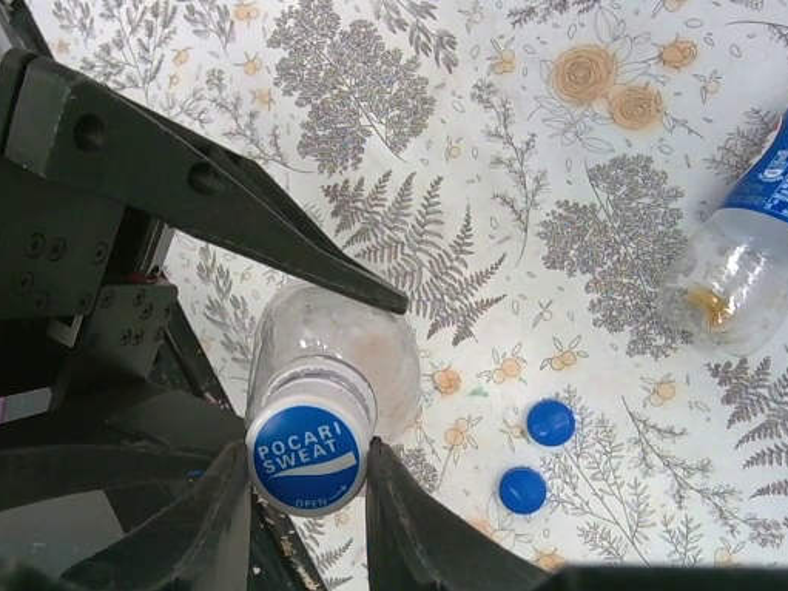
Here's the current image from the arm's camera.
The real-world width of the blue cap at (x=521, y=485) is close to 3.0 cm.
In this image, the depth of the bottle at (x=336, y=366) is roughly 16.4 cm.
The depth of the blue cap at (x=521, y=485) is 39.8 cm.
